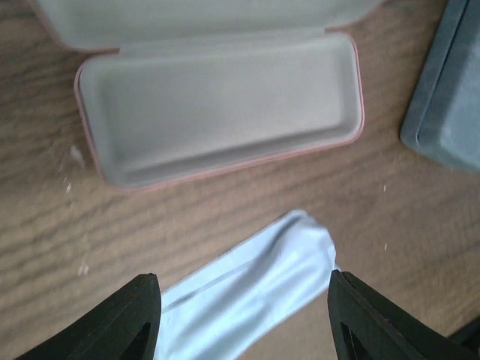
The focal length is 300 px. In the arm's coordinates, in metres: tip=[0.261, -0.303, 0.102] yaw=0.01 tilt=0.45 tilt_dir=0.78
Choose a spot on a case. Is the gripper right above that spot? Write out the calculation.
Case: pixel (202, 86)
Spot straight below the gripper: (195, 221)
Gap right in the picture ≈ 0.007 m
Gap up in the picture ≈ 0.081 m
Picture right, in the arm's axes = (cos(yaw), sin(yaw)) = (cos(0.01), sin(0.01)) = (1.000, 0.010)
Picture up, in the arm's axes = (-sin(yaw), cos(yaw)) = (-0.010, 1.000)
Move = gap right * picture right + gap up * picture up = 0.007 * (1.000, 0.010) + 0.081 * (-0.010, 1.000) = (0.006, 0.081) m
Target = tip + move = (0.261, -0.303) + (0.006, 0.081) = (0.267, -0.222) m
Length of the move = sqrt(0.006^2 + 0.081^2) = 0.081 m
Lined up (within 0.02 m)? 0.081 >= 0.02, so no
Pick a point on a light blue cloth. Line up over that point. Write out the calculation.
Light blue cloth: pixel (215, 313)
Spot straight below the gripper: (195, 221)
Gap right in the picture ≈ 0.011 m
Gap up in the picture ≈ -0.062 m
Picture right, in the arm's axes = (cos(yaw), sin(yaw)) = (cos(0.01), sin(0.01)) = (1.000, 0.010)
Picture up, in the arm's axes = (-sin(yaw), cos(yaw)) = (-0.010, 1.000)
Move = gap right * picture right + gap up * picture up = 0.011 * (1.000, 0.010) + (-0.062) * (-0.010, 1.000) = (0.012, -0.062) m
Target = tip + move = (0.261, -0.303) + (0.012, -0.062) = (0.273, -0.365) m
Length of the move = sqrt(0.012^2 + (-0.062)^2) = 0.063 m
Lined up to begin with (within 0.02 m)? 0.063 >= 0.02, so no
